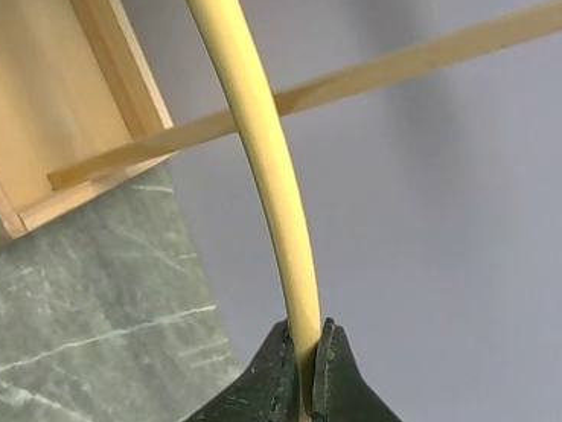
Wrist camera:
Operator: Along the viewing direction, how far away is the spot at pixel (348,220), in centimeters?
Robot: 63cm
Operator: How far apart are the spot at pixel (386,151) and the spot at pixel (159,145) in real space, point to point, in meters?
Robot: 0.22m
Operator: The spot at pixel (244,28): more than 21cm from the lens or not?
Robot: no
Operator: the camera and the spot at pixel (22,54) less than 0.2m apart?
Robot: no
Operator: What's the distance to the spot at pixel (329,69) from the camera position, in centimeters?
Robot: 60cm
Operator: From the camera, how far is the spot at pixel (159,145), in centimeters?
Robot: 50cm
